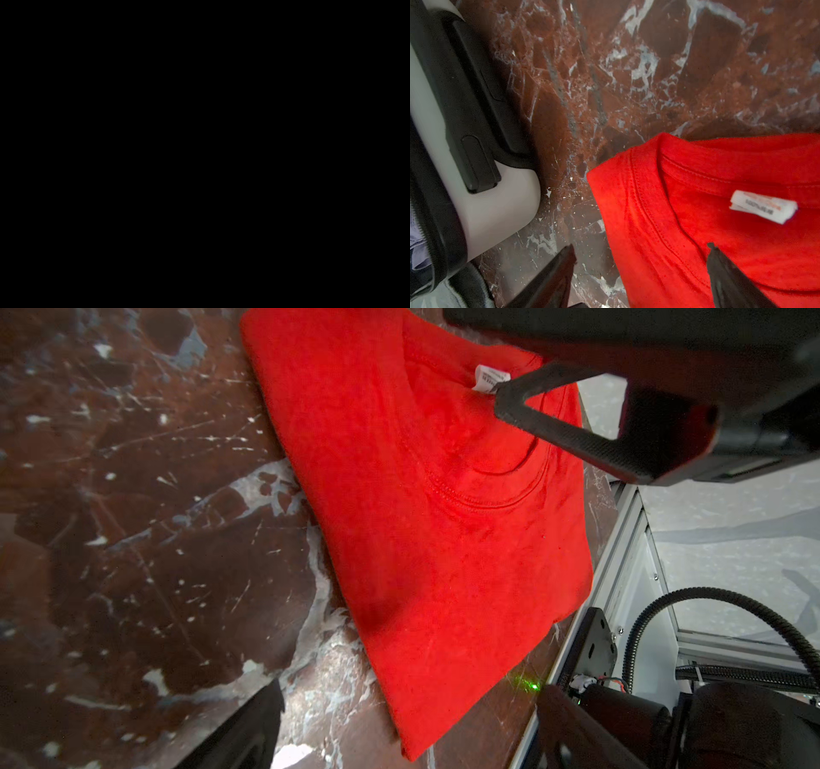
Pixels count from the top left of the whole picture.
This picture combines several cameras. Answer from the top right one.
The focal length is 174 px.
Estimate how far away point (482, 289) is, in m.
0.405
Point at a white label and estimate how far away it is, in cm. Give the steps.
Position in the image: (763, 206)
Edges: (761, 217), (765, 196)
Apparent size = sqrt((765 - 761)^2 + (217 - 196)^2) = 21 px
Real size: about 1.2 cm
Depth = focal length * real size / apparent size = 174 * 1.2 / 21 = 9.9 cm
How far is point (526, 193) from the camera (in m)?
0.193
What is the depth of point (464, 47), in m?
0.195
